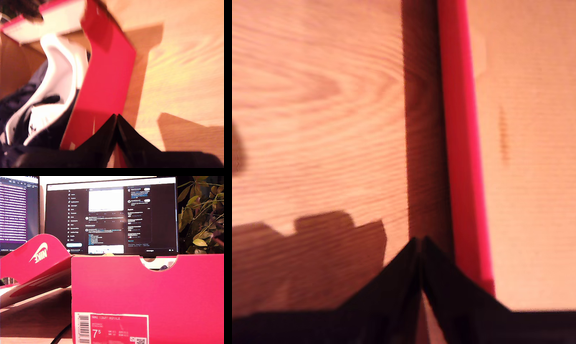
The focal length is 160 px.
Query: How far into the scene is the spot at pixel (x=39, y=34), counting from the camera?
A) 0.485 meters
B) 0.261 meters
Result: B
Query: depth of the red wall at (x=104, y=87)
A) 0.081 meters
B) 0.175 meters
C) 0.037 meters
Result: B
Query: the shoe at (x=52, y=105) further than 0.1 meters from cam
A) No
B) Yes
Result: B
Query: Which is at less depth: the spot at pixel (x=143, y=48) or the spot at pixel (x=163, y=149)?
A) the spot at pixel (x=163, y=149)
B) the spot at pixel (x=143, y=48)
Result: A
Query: how about the spot at pixel (x=167, y=62), is it farther than 0.09 meters from the camera
A) Yes
B) No
Result: A
Query: The shoe at (x=52, y=105) to the red wall at (x=104, y=87), how far?
A) 0.057 meters
B) 0.031 meters
Result: A
